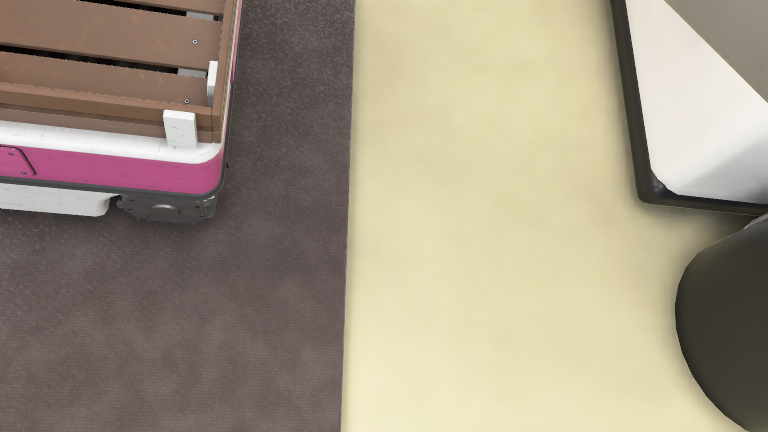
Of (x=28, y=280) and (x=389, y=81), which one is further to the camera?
(x=389, y=81)

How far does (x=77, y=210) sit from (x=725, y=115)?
0.84 meters

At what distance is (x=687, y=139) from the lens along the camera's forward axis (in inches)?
36.97

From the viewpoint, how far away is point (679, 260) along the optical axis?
1032 millimetres

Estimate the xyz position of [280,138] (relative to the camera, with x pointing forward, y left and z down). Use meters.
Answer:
(0.936, 0.149, -0.112)

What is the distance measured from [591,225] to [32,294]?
790 mm

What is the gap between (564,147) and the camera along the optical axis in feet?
3.48

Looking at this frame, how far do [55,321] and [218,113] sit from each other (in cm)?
37.4

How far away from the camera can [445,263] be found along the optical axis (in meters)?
0.94

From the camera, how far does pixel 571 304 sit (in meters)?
0.96

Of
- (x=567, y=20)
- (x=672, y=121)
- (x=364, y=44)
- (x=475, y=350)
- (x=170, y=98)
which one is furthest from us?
(x=567, y=20)

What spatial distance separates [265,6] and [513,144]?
446mm

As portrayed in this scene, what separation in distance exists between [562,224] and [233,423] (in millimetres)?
562

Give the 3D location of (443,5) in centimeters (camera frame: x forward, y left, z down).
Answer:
(110.9, -10.2, -35.9)

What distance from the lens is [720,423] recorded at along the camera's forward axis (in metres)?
0.95

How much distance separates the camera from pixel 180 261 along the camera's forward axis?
2.763 ft

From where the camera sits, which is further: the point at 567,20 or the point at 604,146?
the point at 567,20

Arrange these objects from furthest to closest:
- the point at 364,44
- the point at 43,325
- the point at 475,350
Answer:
1. the point at 364,44
2. the point at 475,350
3. the point at 43,325

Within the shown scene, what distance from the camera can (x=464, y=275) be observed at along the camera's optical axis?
94.0 cm

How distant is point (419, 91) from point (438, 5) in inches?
7.04

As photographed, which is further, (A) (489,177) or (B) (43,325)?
(A) (489,177)

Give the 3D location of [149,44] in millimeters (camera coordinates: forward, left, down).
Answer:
(663, 239, -175)

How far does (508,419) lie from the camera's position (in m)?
0.88
